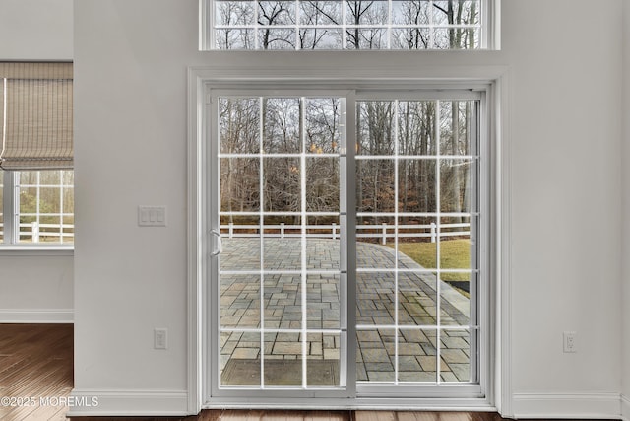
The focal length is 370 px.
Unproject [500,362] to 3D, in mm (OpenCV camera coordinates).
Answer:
(1050, 858, 2076)

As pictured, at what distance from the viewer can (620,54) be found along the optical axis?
6.66 ft

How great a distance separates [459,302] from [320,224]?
3.15ft

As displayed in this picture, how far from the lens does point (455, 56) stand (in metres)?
2.05

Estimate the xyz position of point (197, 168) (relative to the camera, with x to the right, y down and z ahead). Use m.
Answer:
(-0.66, -0.24, 2.07)

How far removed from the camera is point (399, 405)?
2.15m

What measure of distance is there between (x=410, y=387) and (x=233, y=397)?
3.47 ft

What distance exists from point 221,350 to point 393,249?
119cm

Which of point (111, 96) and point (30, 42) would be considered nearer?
point (111, 96)

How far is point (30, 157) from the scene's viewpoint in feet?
10.9

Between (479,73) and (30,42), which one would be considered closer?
(479,73)

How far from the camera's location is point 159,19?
206cm

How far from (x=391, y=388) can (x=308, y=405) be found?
1.65 ft

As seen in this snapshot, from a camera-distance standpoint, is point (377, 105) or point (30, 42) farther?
point (30, 42)

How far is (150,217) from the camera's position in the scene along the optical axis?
2.08m

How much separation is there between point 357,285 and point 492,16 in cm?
175

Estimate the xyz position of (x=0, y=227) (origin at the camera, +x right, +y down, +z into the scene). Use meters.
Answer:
(-3.02, 0.16, 3.53)

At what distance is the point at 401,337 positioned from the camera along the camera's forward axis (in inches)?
86.9

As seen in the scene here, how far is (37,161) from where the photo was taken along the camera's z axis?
10.9ft

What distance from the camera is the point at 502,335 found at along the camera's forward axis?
6.77ft

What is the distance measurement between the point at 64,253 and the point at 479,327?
11.7 feet
